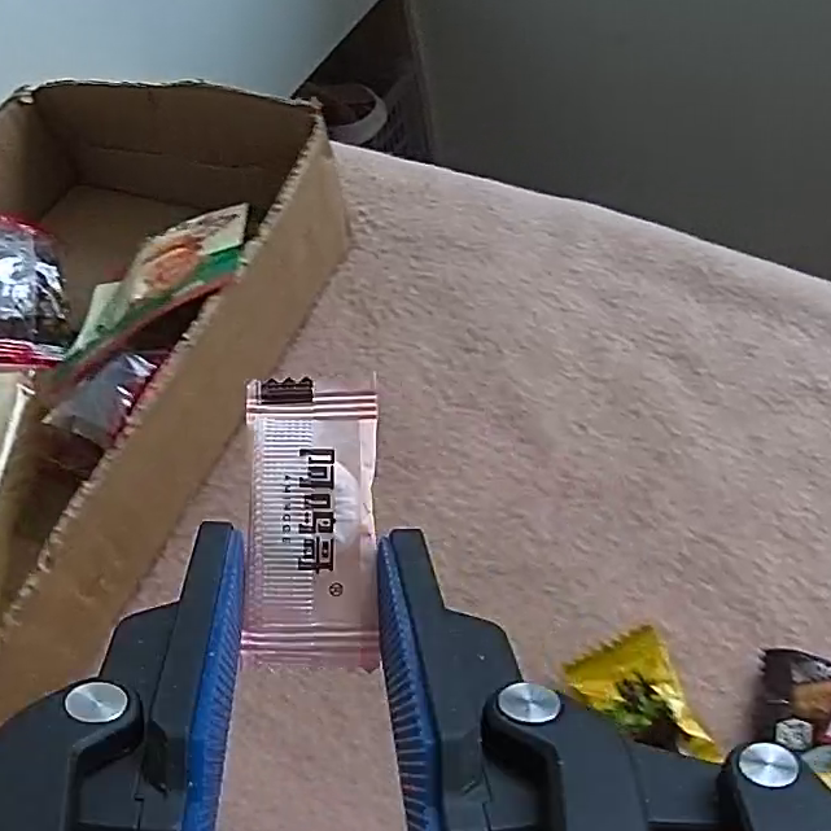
[INFO] approx. length of the pink candy packet at x=313, y=432: 5 cm
[INFO] width of the pink candy packet at x=313, y=432: 2 cm
[INFO] the cardboard box at x=104, y=162 distance to camera: 36 cm
[INFO] depth reading for the small yellow packet at x=630, y=683: 19 cm
